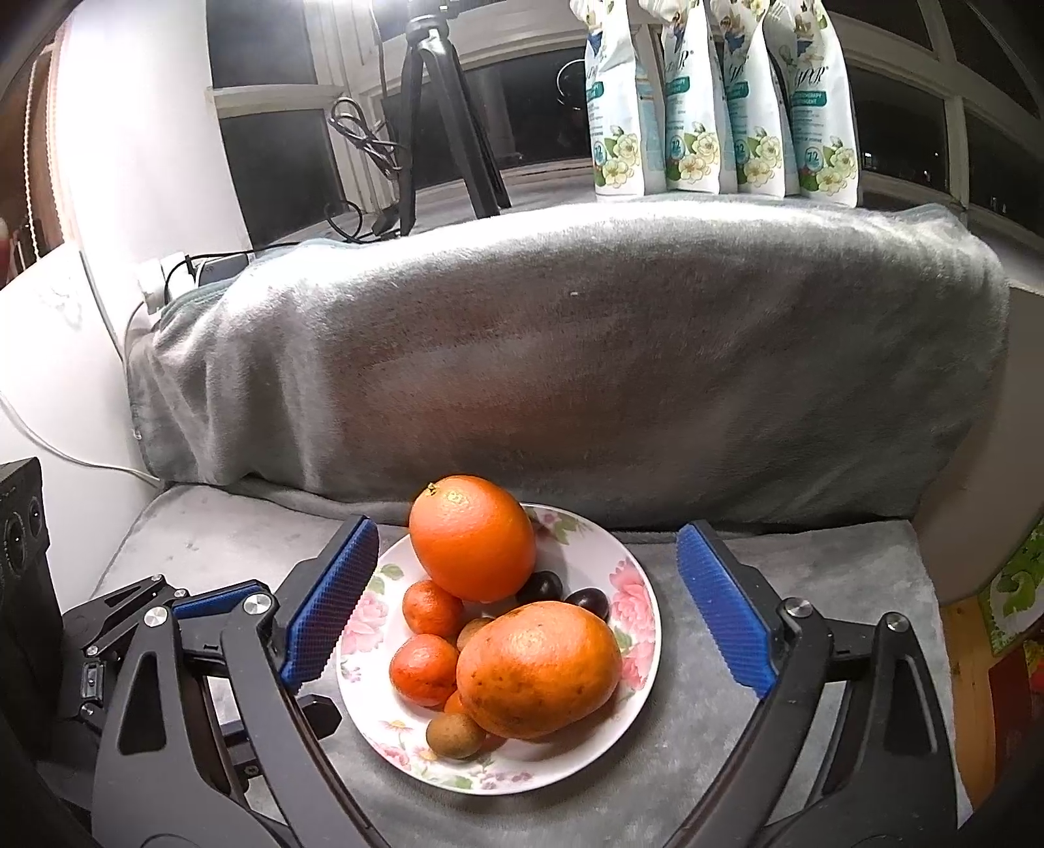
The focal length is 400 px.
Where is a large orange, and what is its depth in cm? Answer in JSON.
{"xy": [470, 537], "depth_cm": 18.4}
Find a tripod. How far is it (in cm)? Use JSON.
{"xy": [459, 122], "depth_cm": 21.3}
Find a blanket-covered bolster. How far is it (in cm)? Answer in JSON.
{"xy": [575, 364], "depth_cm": 19.1}
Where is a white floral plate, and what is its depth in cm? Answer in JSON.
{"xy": [636, 626], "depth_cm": 17.6}
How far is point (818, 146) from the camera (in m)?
0.211
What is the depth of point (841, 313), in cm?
13.7
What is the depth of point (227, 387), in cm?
25.6
